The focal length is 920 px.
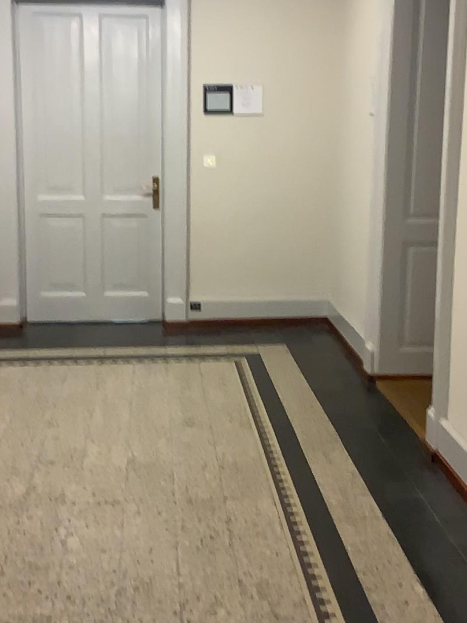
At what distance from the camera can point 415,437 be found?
4504 mm

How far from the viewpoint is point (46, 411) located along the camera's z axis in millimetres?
4759

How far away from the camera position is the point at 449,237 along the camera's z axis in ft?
12.6

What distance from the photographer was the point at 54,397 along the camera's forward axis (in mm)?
4975

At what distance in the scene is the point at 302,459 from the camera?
4171mm

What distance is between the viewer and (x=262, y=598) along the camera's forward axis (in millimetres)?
3031

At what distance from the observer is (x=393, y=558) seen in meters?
3.29

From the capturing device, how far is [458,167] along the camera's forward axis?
3.74m

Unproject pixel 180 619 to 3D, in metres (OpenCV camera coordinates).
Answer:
(-0.16, 0.93, 2.90)

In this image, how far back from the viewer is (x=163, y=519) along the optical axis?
11.7 feet
